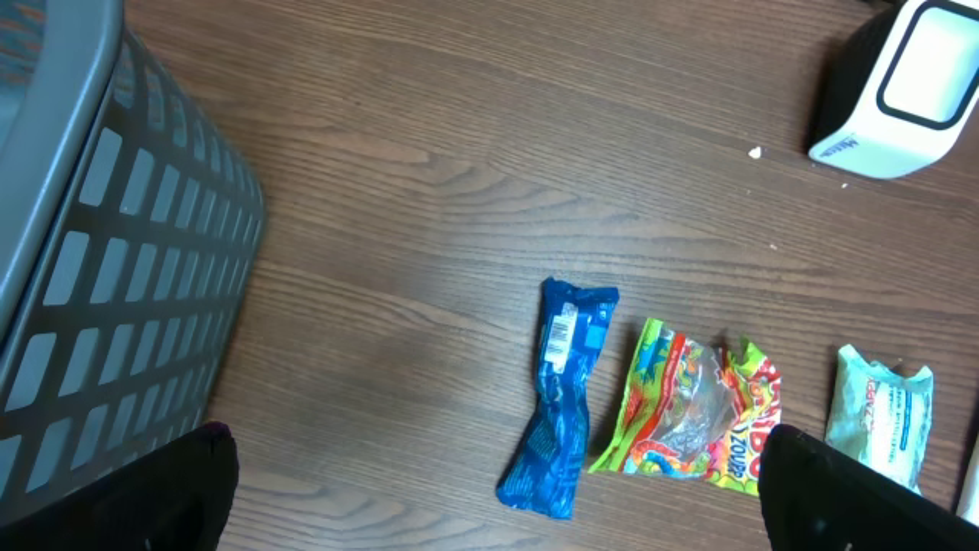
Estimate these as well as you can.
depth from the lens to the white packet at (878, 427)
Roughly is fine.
394 mm
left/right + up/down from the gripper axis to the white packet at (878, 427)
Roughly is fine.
Right 311 mm / down 210 mm
